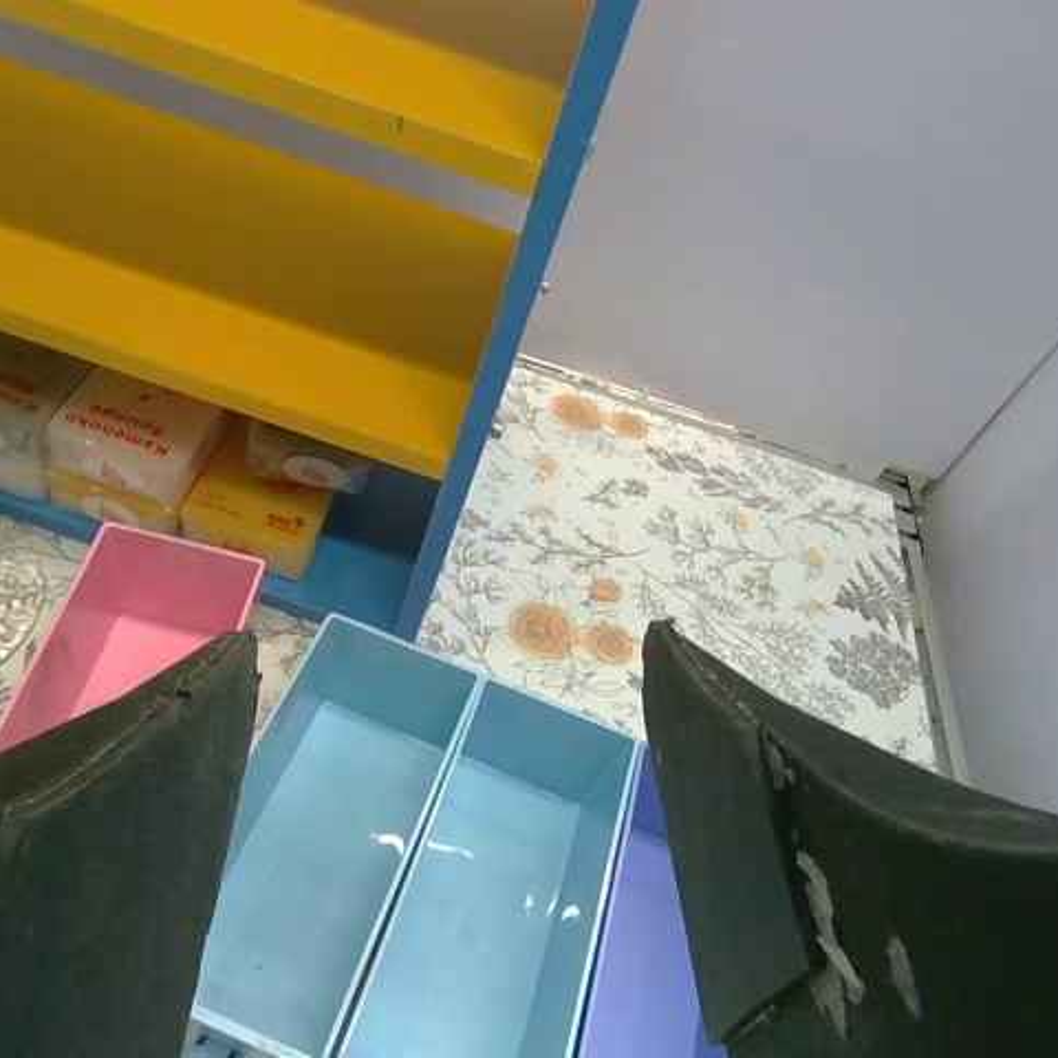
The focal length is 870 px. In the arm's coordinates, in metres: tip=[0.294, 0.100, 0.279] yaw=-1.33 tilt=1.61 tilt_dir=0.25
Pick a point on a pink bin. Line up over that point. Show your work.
Pink bin: at (150, 596)
Where the gripper would land: (311, 1025)
Offset right in the image ~ -0.100 m
Offset up in the image ~ 0.174 m
Image right, in the arm's axes = (cos(yaw), sin(yaw)) = (cos(-1.33), sin(-1.33)) = (0.238, -0.971)
Image up, in the arm's axes = (-sin(yaw), cos(yaw)) = (0.971, 0.238)
Move = offset right * image right + offset up * image up = -0.100 * (0.238, -0.971) + 0.174 * (0.971, 0.238) = (0.145, 0.139) m
New position = tip + move = (0.294, 0.100) + (0.145, 0.139) = (0.439, 0.239) m
Distance to move = sqrt(0.145**2 + 0.139**2) = 0.201 m
Lined up before moving (within 0.02 m)? 0.201 >= 0.02, so no
